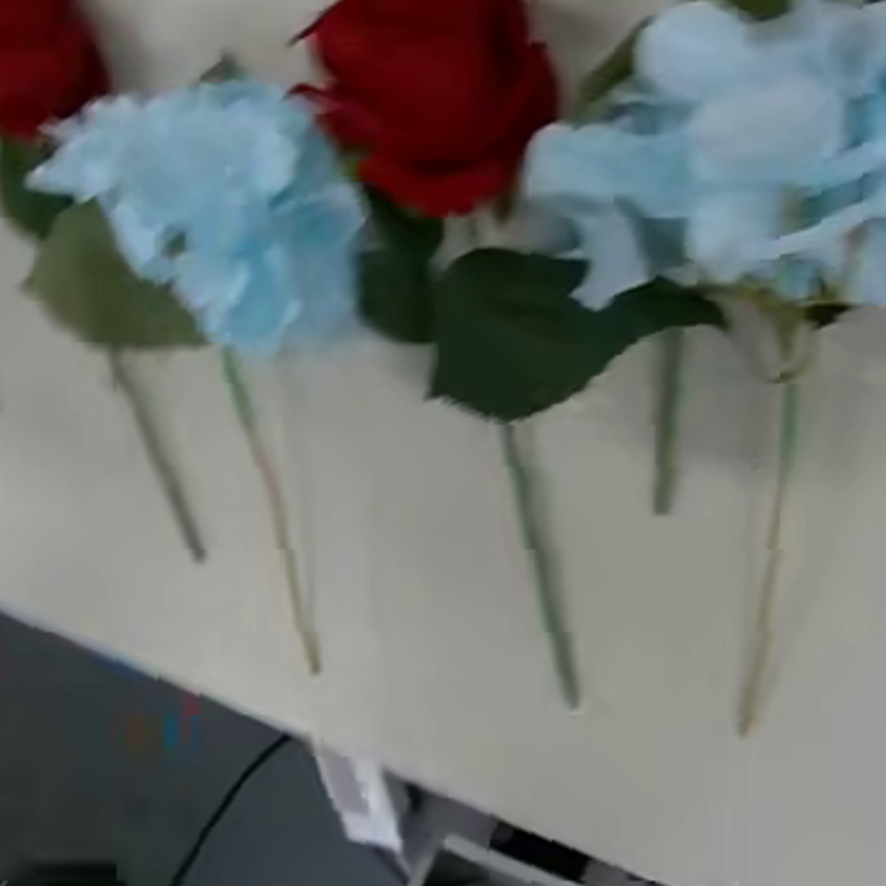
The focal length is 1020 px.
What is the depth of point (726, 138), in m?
0.26
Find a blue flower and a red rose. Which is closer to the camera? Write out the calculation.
Blue flower: at (242, 208), depth ≈ 37.8 cm
Red rose: at (436, 86), depth ≈ 32.1 cm
Comparison: 32.1 < 37.8
Closer to the camera: red rose
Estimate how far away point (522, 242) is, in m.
0.39
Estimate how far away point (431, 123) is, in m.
0.33
